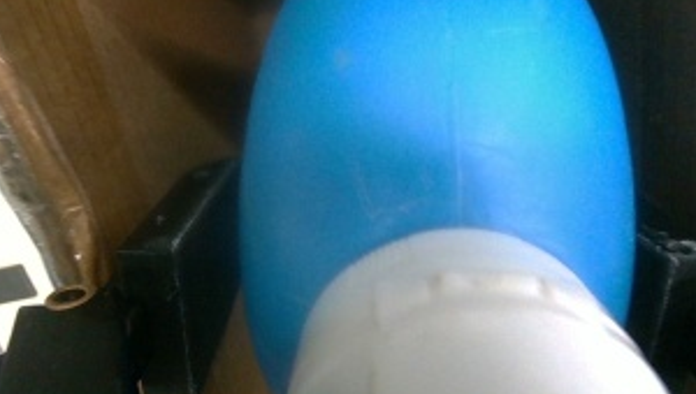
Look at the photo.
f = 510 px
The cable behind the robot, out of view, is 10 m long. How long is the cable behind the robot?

10 m

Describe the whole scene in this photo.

A smooth blue bottle with a white cap fills the middle of the view, with black blocky parts on either side of it. Behind it is a brown, wood-like surface. At the left edge is a shiny brownish tube-like object with an open round end, next to something white with a dark patch.

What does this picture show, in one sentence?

It shows a close-up of a blue bottle with a white top, between black parts and above a brown surface.

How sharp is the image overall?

Soft and slightly blurry

How far off is the spot at pixel (609, 15) from whoever took this picture? (Unit: inches) Number only.

3.3

